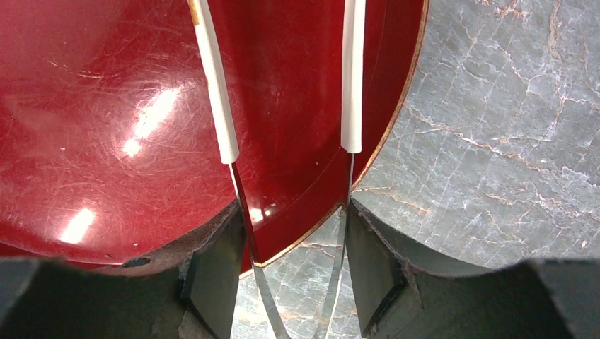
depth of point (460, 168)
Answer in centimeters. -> 17.9cm
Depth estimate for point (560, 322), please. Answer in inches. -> 1.2in
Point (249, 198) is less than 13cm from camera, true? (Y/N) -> N
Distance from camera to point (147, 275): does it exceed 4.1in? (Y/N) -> N
